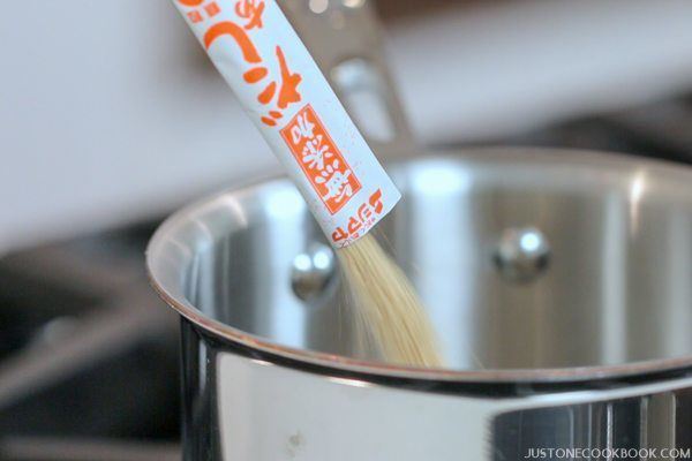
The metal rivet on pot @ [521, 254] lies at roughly 52.1 cm from the camera.
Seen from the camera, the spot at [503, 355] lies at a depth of 53.1 cm.
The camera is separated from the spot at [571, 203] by 51.5 cm.
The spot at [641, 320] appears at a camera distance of 51.3 cm.
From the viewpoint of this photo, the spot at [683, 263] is 50.1 cm away.
